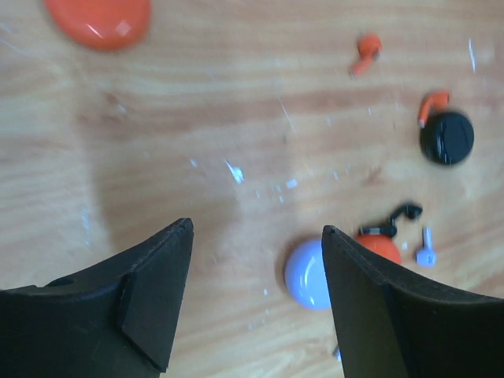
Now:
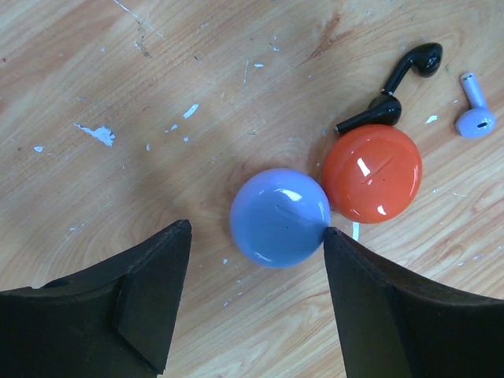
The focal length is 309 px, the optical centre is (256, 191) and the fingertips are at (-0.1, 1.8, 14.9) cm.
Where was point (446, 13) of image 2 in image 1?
[425, 192]
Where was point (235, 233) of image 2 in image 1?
[288, 274]
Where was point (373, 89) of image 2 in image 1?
[384, 215]
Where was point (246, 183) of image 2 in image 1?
[303, 242]
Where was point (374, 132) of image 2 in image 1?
[384, 239]
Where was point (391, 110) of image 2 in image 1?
[393, 231]
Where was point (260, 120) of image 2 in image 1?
[323, 207]
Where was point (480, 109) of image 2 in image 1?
[428, 249]
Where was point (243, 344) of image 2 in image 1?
[246, 367]
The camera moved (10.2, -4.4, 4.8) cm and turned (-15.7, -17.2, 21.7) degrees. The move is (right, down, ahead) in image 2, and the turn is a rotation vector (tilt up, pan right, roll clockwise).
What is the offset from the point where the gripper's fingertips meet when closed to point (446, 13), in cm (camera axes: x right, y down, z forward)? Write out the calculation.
Match in image 1: (425, 192)
Lens distortion: small
Without the rotation = (425, 192) rotated by (15.7, 17.2, -21.7) degrees = (558, -13)
Shift in x = 558 - 446 = 112 px
Pixels from centre = 558 - 256 = 302 px
Depth = (focal length * move right - pixels from centre * move ahead) / shift = (309 * 10.2 - 302 * 4.8) / 112 = (3151.8 - 1449.6) / 112 = 1702.2 / 112 = 15.2 cm
Right of the camera ≈ 9.5 cm
Down from the camera ≈ -8.9 cm
Offset = (right, down, depth) - fingertips = (9.5, -8.9, 15.2) - (-0.1, 1.8, 14.9) = (9.6, -10.7, 0.3) cm
Between the fingers? no
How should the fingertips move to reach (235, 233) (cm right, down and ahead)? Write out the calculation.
Match in image 1: (288, 274)
Lens distortion: small
Without the rotation = (288, 274) rotated by (15.7, 17.2, -21.7) degrees = (399, 155)
Shift in x = 399 - 235 = 164 px
Pixels from centre = 399 - 256 = 143 px
Depth = (focal length * move right - pixels from centre * move ahead) / shift = (309 * 10.2 - 143 * 4.8) / 164 = (3151.8 - 686.4) / 164 = 2465.4 / 164 = 15.0 cm
Right of the camera = (x - centre x) * depth / focal length = (235 - 256) * 15.0 / 309 = -1.0 cm
Down from the camera = (y - centre y) * depth / focal length = (233 - 191) * 15.0 / 309 = 2.0 cm
Offset = (right, down, depth) - fingertips = (-1.0, 2.0, 15.0) - (-0.1, 1.8, 14.9) = (-0.9, 0.2, 0.1) cm
Between the fingers? yes
